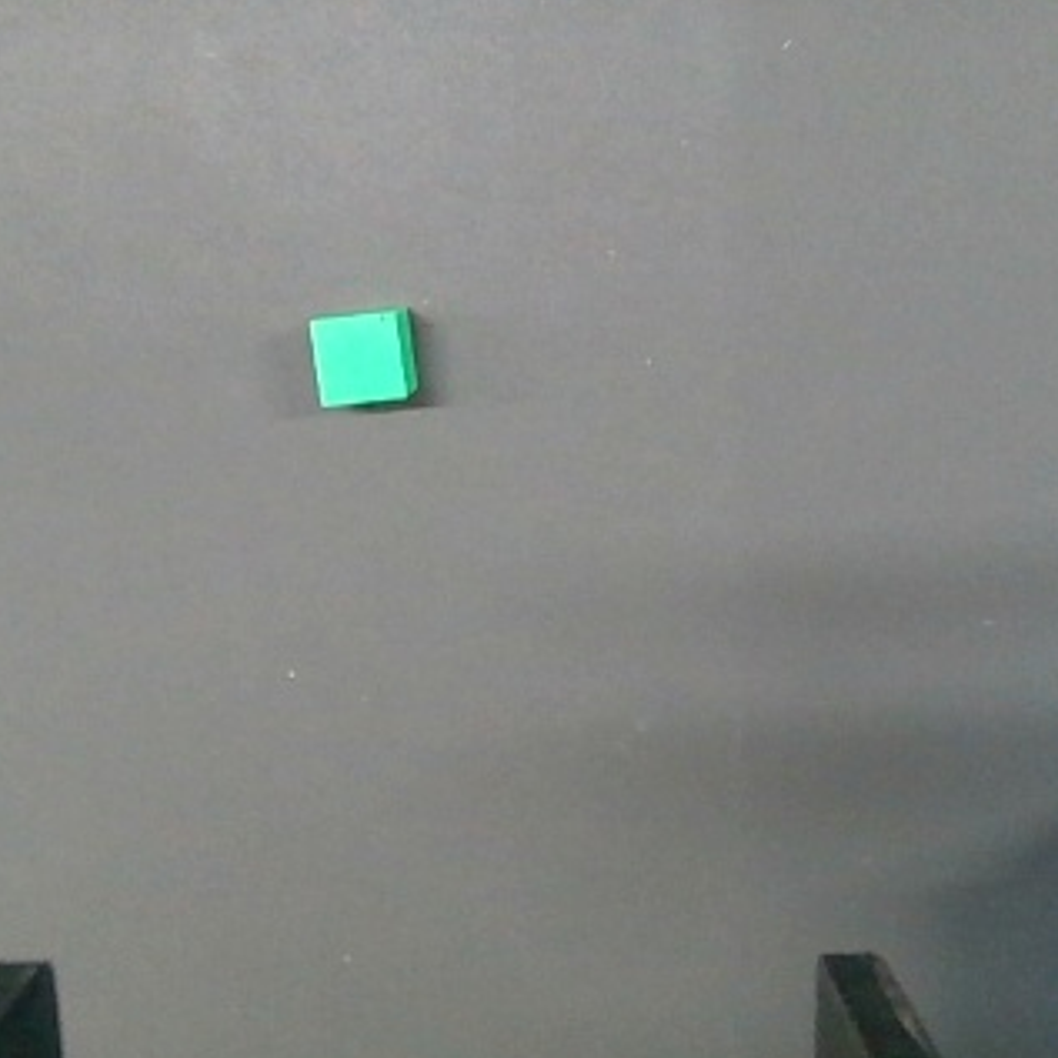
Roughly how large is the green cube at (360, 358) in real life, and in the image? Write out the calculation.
Physical size ~ 4.0 cm
Edges: (316, 363), (412, 353)
Size in the image = sqrt((412 - 316)**2 + (363 - 353)**2) = 97 px
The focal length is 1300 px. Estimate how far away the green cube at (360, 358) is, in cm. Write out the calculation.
Distance = focal length * physical size / size in the image = 1300 * 4.0 / 97 = 53.6 cm
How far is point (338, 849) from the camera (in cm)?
60.3
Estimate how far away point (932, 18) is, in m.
0.51
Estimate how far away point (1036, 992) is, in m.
0.60
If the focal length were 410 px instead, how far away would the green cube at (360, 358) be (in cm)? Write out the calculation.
Distance = focal length * physical size / size in the image = 410 * 4.0 / 97 = 16.9 cm
